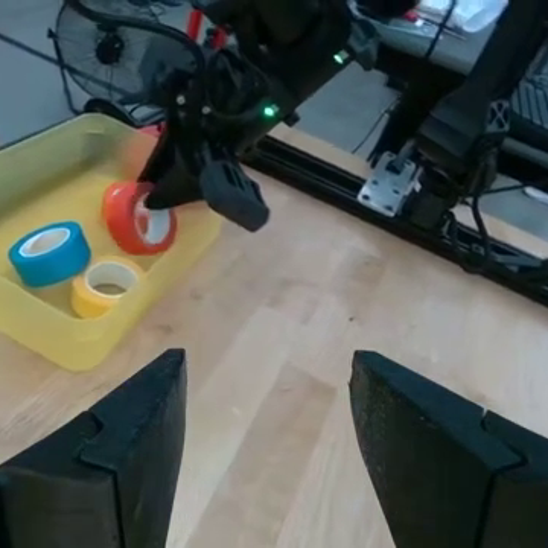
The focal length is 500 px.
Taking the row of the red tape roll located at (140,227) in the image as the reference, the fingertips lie below it.
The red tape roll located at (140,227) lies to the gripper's left.
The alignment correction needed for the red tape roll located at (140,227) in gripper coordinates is 8 cm to the left and 5 cm down.
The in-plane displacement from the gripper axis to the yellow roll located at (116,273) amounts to 10 cm to the left and 8 cm down.
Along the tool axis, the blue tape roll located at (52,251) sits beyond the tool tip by 27 cm.
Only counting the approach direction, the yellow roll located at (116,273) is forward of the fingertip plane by 30 cm.
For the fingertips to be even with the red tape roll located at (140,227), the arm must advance 33 cm.
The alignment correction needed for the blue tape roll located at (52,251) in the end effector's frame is 14 cm to the left and 6 cm down.
